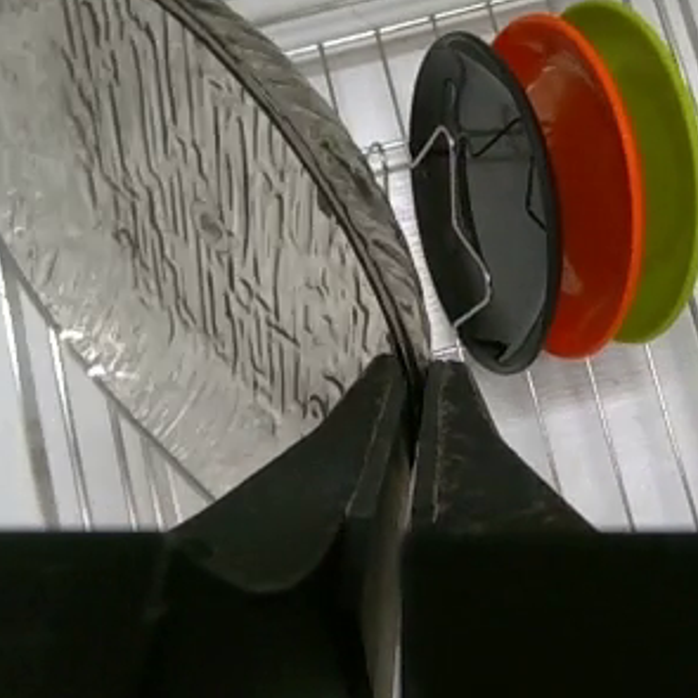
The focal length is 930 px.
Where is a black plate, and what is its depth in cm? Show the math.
Position in the image: (467, 95)
Edge pixels: (457, 35), (513, 371)
Span in the image = sqrt((513 - 457)^2 + (371 - 35)^2) = 341 px
True span: about 14.3 cm
Depth = focal length * true span / span in the image = 930 * 14.3 / 341 = 39.0 cm
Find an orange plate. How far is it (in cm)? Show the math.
Position in the image: (590, 136)
Edge pixels: (551, 16), (608, 339)
Span in the image = sqrt((608 - 551)^2 + (339 - 16)^2) = 328 px
True span: about 13.3 cm
Depth = focal length * true span / span in the image = 930 * 13.3 / 328 = 37.7 cm
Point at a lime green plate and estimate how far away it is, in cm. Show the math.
Position in the image: (642, 65)
Edge pixels: (621, 4), (672, 321)
Span in the image = sqrt((672 - 621)^2 + (321 - 4)^2) = 321 px
True span: about 12.9 cm
Depth = focal length * true span / span in the image = 930 * 12.9 / 321 = 37.4 cm
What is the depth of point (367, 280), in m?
0.149
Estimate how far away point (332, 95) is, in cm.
49.9
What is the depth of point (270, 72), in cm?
14.7
